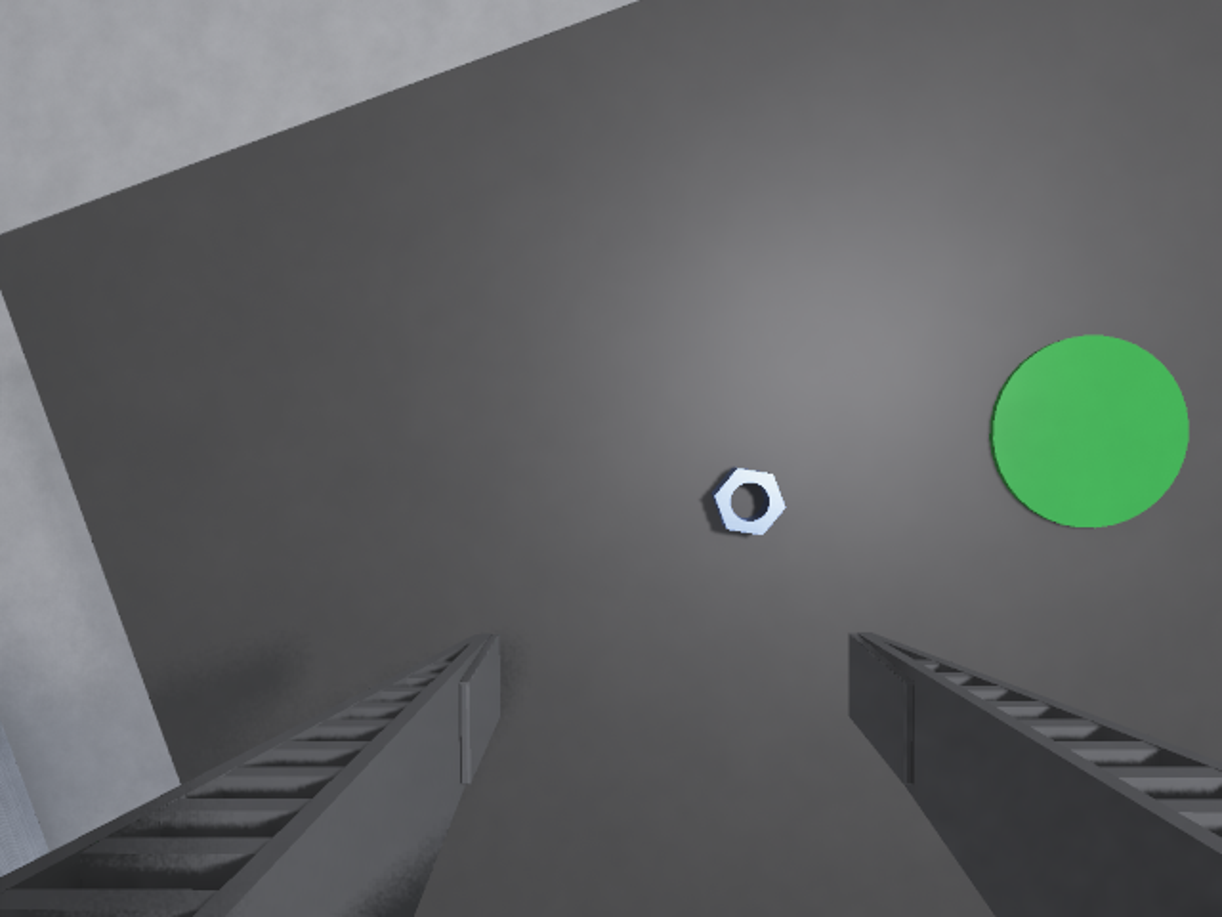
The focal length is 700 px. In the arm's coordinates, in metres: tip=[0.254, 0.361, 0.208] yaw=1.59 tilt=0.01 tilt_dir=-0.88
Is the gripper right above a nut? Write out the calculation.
Nut: pixel (762, 514)
Spot straight below the gripper: (645, 527)
Gap right in the image ≈ 0.060 m
Gap up in the image ≈ 0.008 m
Image right, in the arm's axes = (cos(yaw), sin(yaw)) = (cos(1.59), sin(1.59)) = (-0.019, 1.000)
Image up, in the arm's axes = (-sin(yaw), cos(yaw)) = (-1.000, -0.019)
Move = gap right × image right + gap up × image up = 0.060 × (-0.019, 1.000) + 0.008 × (-1.000, -0.019) = (-0.009, 0.060) m
New position = tip + move = (0.254, 0.361) + (-0.009, 0.060) = (0.245, 0.421) m
Distance to move = √((-0.009)² + 0.060²) = 0.061 m
Lined up (within 0.02 m)? 0.061 ≥ 0.02, so no
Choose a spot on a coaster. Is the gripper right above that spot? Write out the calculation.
Coaster: pixel (1089, 430)
Spot straight below the gripper: (645, 527)
Gap right in the image ≈ 0.234 m
Gap up in the image ≈ 0.050 m
Image right, in the arm's axes = (cos(yaw), sin(yaw)) = (cos(1.59), sin(1.59)) = (-0.019, 1.000)
Image up, in the arm's axes = (-sin(yaw), cos(yaw)) = (-1.000, -0.019)
Move = gap right × image right + gap up × image up = 0.234 × (-0.019, 1.000) + 0.050 × (-1.000, -0.019) = (-0.054, 0.233) m
New position = tip + move = (0.254, 0.361) + (-0.054, 0.233) = (0.200, 0.594) m
Distance to move = √((-0.054)² + 0.233²) = 0.239 m
Lined up (within 0.02 m)? 0.239 ≥ 0.02, so no
